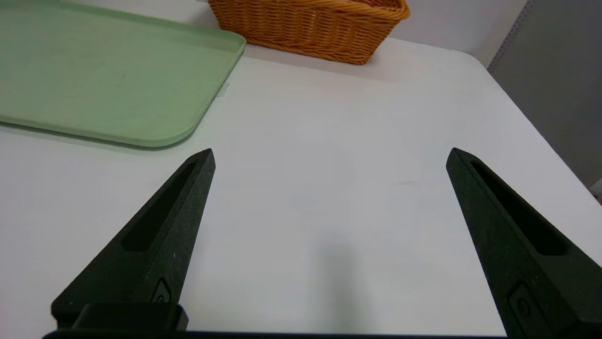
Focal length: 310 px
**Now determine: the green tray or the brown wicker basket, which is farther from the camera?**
the brown wicker basket

